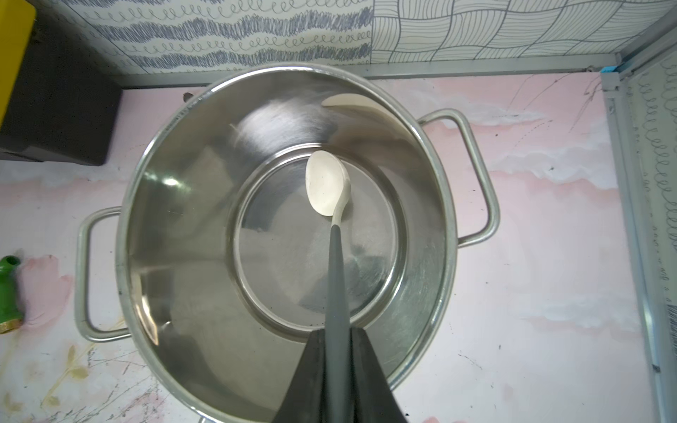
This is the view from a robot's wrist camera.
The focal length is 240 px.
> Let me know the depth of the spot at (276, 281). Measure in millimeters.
about 338 mm
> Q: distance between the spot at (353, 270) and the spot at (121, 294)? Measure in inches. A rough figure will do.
about 10 in
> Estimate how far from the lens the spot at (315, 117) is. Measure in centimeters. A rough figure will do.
about 27 cm
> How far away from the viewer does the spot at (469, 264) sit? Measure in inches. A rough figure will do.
about 13 in
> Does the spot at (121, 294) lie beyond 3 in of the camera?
yes
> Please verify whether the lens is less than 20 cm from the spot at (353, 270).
no
